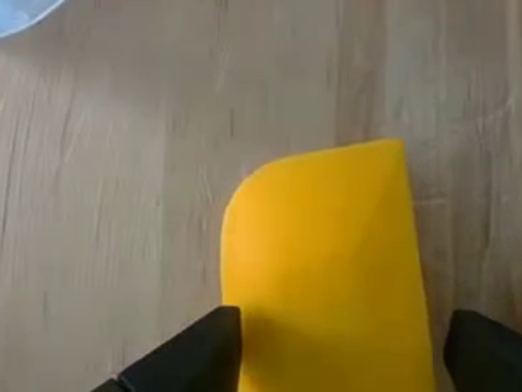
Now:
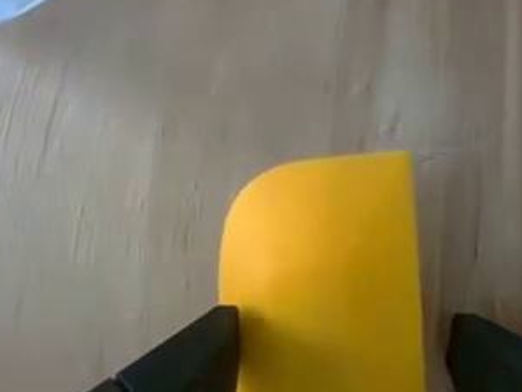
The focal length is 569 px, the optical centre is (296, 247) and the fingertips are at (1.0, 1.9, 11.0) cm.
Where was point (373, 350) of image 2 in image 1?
[379, 345]
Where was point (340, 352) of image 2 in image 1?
[345, 348]
